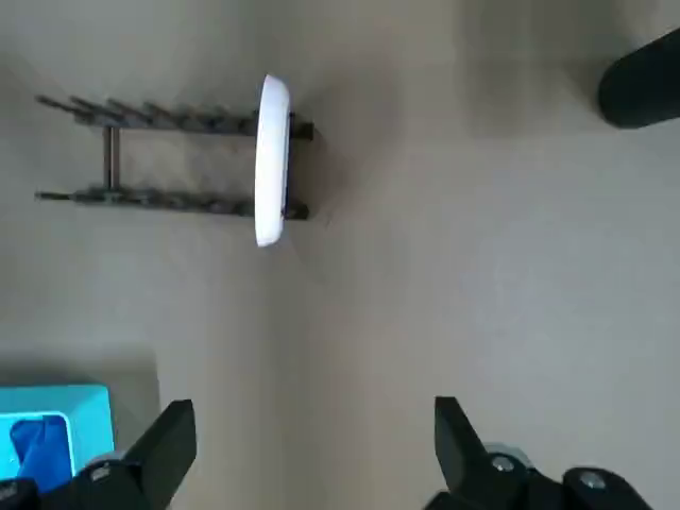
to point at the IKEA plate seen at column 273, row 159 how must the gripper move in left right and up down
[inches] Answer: 2.1 inches to the left / 4.6 inches up.
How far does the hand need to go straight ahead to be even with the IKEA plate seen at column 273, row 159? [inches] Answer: 9.2 inches.
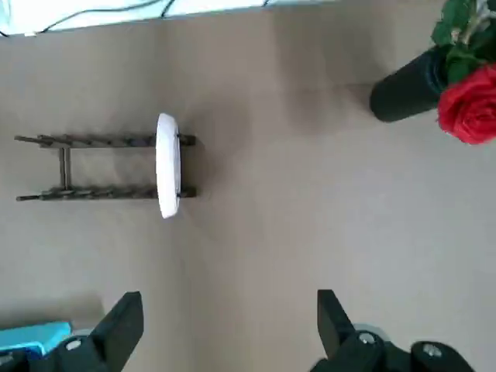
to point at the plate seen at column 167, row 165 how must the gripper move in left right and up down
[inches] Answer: 4.5 inches to the left / 2.1 inches up.
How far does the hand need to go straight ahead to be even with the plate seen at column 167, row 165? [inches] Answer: 11.8 inches.
